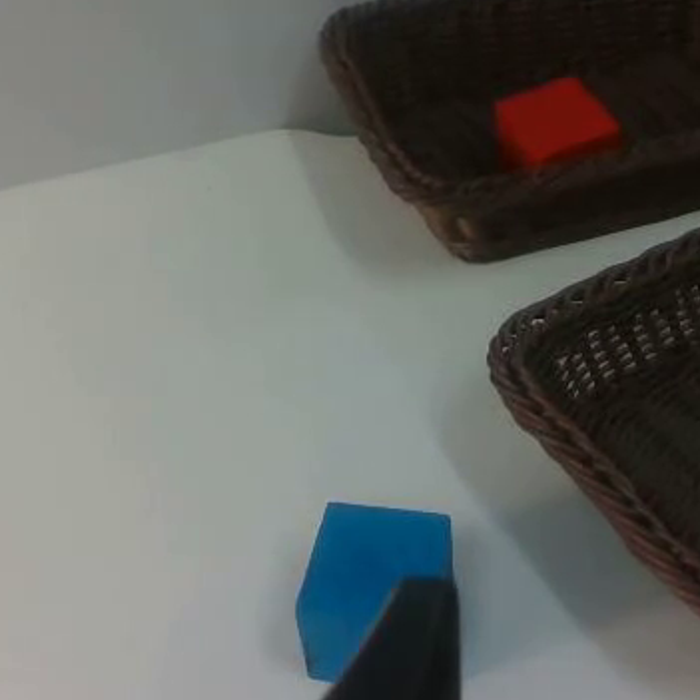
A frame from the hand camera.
In the horizontal range covered by the small red cube at (x=551, y=122) and the blue cube at (x=369, y=549), is the small red cube at (x=551, y=122) at the left or right end? Answer: right
After a quarter turn counterclockwise, is the blue cube at (x=369, y=549) above or below the small red cube at (x=551, y=122)? Answer: below
